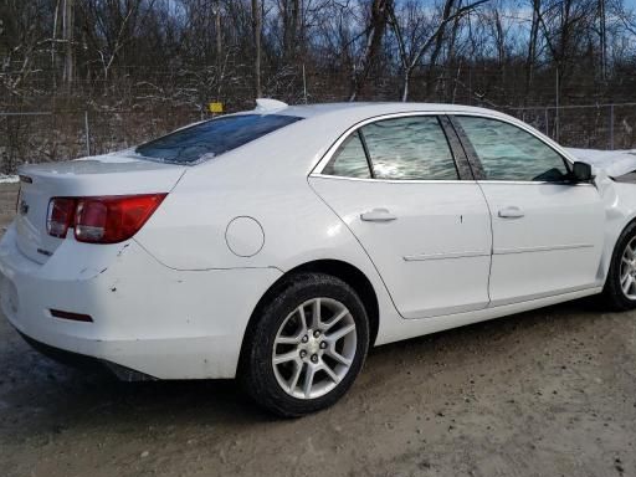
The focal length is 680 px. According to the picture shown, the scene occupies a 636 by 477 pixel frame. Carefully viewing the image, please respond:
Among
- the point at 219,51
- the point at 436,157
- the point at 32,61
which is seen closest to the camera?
the point at 436,157

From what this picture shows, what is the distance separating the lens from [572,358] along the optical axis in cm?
405

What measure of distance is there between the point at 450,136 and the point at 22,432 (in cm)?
275

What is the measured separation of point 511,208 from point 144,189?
2.13 meters

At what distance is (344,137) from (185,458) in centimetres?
175

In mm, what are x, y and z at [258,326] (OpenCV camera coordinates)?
(-267, 397, 3100)

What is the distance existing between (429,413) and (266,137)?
160cm

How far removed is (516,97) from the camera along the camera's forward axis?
892 inches

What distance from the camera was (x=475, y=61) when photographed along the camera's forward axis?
2374cm

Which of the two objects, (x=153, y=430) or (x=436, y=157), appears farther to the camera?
(x=436, y=157)

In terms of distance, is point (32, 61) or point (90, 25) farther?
point (90, 25)

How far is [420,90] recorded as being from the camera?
21.4 metres

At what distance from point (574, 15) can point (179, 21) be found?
19.0 metres

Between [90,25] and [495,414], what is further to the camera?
[90,25]

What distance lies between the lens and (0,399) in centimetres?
364

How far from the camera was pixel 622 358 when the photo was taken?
402 centimetres

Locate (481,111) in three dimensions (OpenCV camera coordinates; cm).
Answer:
(102, -80, 424)

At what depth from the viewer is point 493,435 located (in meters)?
3.14

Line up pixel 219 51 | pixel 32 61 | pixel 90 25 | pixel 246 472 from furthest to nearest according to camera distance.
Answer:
pixel 90 25
pixel 219 51
pixel 32 61
pixel 246 472

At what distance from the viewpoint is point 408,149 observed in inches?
149

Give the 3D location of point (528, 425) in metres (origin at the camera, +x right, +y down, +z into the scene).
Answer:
(1.00, 0.89, 3.22)

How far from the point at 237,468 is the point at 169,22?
111ft

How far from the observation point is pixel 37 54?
1931 centimetres
